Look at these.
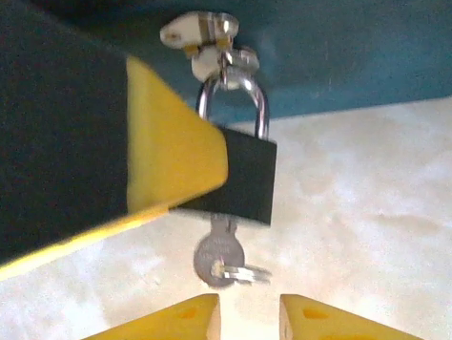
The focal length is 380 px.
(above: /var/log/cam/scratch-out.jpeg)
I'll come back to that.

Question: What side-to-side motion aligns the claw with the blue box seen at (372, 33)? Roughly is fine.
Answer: Right: 35 mm.

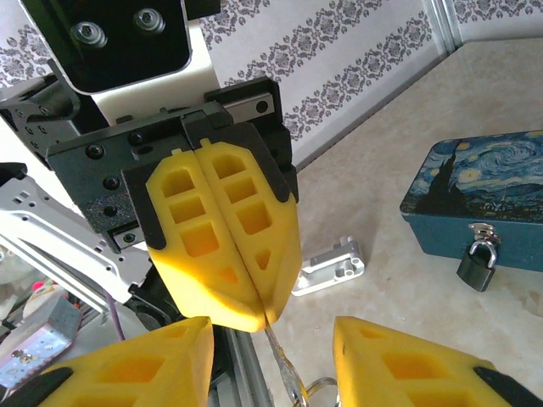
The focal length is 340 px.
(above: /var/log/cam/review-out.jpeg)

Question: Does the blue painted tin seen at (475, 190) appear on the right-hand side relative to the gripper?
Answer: Yes.

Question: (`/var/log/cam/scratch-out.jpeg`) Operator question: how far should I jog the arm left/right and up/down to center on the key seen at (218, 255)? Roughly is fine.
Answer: Left: 9 mm and up: 3 mm.

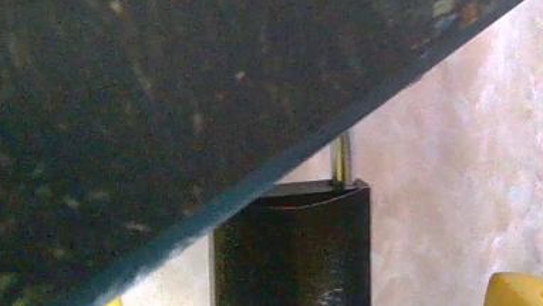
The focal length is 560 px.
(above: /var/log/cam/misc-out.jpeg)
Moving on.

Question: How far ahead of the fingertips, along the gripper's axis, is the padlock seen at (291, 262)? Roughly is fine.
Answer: Approx. 9 mm.

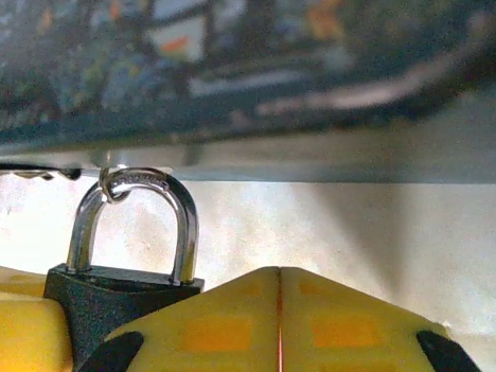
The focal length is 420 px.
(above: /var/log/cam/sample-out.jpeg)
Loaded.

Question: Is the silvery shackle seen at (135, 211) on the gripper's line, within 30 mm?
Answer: No.

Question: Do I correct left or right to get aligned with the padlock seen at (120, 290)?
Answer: Left.

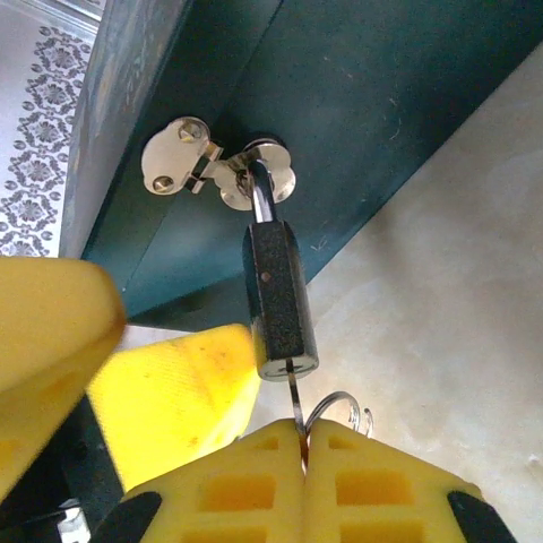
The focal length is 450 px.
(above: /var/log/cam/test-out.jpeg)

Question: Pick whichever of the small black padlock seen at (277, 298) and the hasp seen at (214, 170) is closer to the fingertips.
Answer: The small black padlock.

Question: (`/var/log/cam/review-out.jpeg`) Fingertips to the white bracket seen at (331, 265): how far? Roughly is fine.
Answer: Approx. 371 mm.

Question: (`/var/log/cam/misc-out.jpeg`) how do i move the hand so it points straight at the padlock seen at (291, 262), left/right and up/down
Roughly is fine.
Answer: Left: 2 mm and up: 0 mm.

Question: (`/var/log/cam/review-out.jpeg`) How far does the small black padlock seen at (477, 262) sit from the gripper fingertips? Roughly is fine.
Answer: Approx. 312 mm.

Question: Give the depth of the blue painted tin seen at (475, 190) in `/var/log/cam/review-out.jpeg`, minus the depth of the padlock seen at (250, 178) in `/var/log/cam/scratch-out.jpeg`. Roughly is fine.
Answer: 222 mm.

